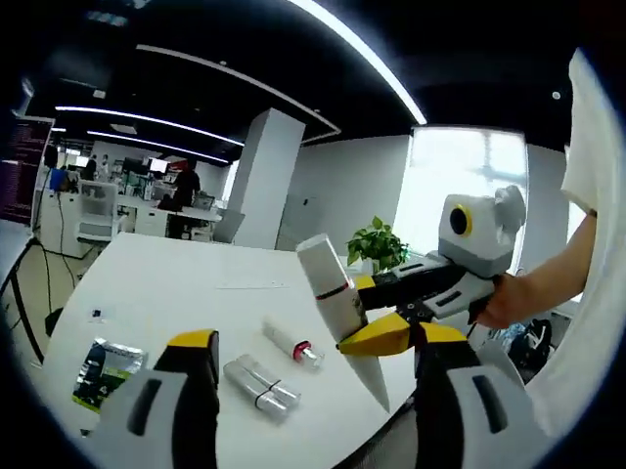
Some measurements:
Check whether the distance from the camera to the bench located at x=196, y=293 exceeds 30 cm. yes
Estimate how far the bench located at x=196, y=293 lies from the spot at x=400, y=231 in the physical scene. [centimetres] 249.3 cm
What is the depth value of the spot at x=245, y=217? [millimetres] 2900 mm
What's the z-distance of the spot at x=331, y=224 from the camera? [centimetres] 326.5 cm
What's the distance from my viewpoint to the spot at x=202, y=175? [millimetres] 4907 mm
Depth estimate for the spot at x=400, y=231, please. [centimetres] 252.3 cm
